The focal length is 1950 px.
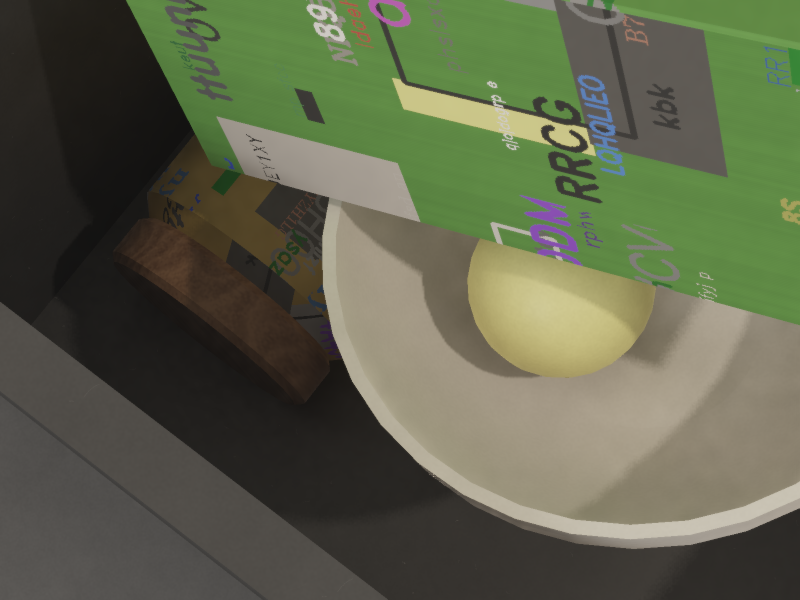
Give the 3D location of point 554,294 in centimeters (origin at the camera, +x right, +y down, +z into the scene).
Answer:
(3.4, -0.1, 42.6)

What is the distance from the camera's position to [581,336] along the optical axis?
1.409 feet

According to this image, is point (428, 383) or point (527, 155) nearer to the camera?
point (527, 155)

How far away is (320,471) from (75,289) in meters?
0.09

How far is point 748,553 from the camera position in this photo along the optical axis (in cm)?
53.3

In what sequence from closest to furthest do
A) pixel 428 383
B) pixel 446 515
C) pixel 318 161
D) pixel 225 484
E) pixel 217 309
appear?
1. pixel 225 484
2. pixel 318 161
3. pixel 428 383
4. pixel 217 309
5. pixel 446 515

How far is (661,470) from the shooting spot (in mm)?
445

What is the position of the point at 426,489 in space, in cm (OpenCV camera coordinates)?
(0.7, 5.3, 54.2)

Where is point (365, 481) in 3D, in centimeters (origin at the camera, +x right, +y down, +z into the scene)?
(-1.0, 5.0, 54.3)

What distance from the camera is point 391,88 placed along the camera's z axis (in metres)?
0.38

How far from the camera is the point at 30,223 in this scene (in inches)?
20.11

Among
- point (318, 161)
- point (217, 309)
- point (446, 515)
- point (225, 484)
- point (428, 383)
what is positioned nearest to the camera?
point (225, 484)

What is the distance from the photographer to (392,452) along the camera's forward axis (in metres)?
0.55

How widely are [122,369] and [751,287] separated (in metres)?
0.23

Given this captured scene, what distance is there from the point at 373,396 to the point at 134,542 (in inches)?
6.14

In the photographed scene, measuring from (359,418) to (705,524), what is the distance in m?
0.17

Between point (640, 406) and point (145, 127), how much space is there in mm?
168

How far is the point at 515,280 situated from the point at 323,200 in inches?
3.13

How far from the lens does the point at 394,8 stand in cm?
35.5

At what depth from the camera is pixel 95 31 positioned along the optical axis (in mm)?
470

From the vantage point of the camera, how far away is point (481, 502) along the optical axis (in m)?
0.40
